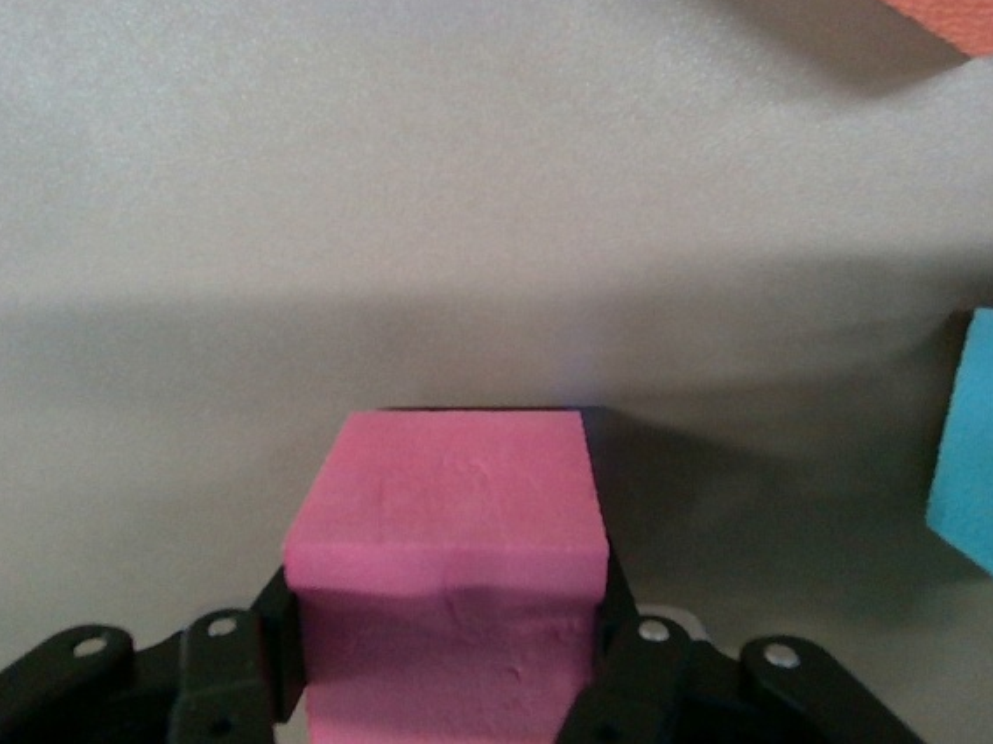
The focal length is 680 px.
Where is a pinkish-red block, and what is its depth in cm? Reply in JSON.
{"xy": [445, 550], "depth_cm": 11.8}
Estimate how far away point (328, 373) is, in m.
0.18
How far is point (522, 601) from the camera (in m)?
0.12
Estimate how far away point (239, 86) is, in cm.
16.7
